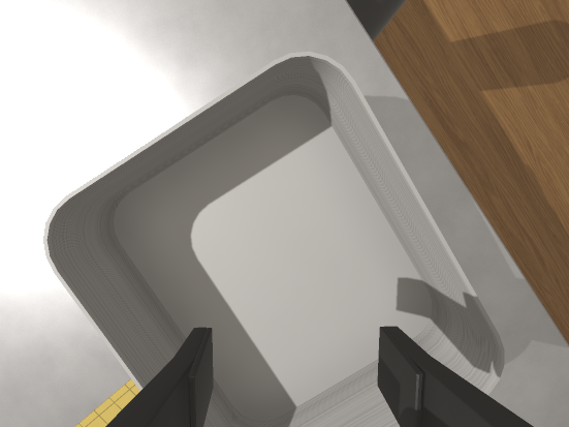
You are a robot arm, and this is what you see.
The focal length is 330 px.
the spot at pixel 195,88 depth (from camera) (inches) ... 9.8
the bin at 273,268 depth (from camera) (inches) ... 10.3
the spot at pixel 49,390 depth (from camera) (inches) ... 10.4
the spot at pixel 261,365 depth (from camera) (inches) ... 10.6
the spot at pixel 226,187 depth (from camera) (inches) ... 9.9
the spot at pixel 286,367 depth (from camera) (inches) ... 10.6
